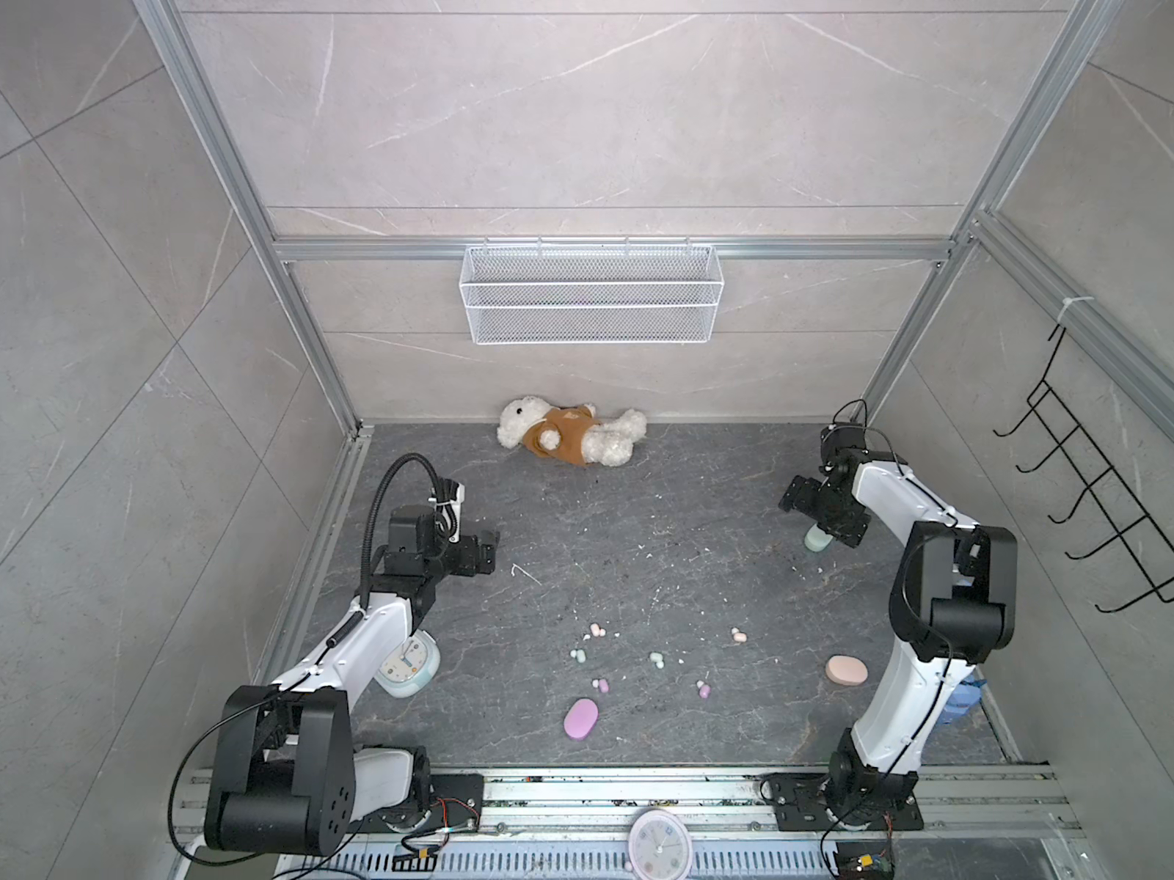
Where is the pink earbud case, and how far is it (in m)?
(841, 669), 0.856 m
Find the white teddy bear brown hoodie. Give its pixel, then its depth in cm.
(574, 432), 109.2 cm
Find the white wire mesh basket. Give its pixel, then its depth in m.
(535, 301), 0.958 m
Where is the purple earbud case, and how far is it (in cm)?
(582, 716), 80.8 cm
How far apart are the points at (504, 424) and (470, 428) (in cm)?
11.7
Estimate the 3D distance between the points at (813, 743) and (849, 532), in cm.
33.2
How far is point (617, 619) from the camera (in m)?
0.930
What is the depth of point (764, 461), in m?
1.160
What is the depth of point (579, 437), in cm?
108.1
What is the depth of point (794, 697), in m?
0.849
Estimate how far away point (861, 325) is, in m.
1.086
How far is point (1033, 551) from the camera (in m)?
0.817
